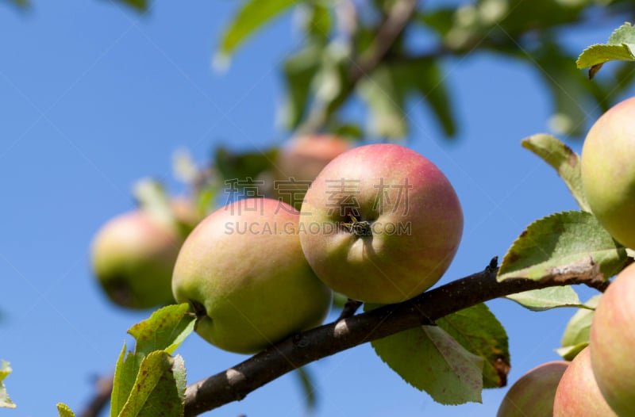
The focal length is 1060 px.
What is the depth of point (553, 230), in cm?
43.8
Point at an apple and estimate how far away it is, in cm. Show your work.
Position in the image: (381, 224)
Edge pixels: (303, 246), (457, 200)
Apparent size = √((457 - 303)² + (246 - 200)²) = 161 px
Physical size ≈ 7.2 cm
Depth = focal length · physical size / apparent size = 1060 · 7.2 / 161 = 47.4 cm
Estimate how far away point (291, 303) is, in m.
0.501
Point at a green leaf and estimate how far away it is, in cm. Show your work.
Position in the image: (563, 248)
Edge pixels: (502, 259), (621, 246)
Apparent size = √((621 - 502)² + (259 - 246)²) = 120 px
Physical size ≈ 4.9 cm
Depth = focal length · physical size / apparent size = 1060 · 4.9 / 120 = 43.3 cm
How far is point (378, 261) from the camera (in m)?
0.467
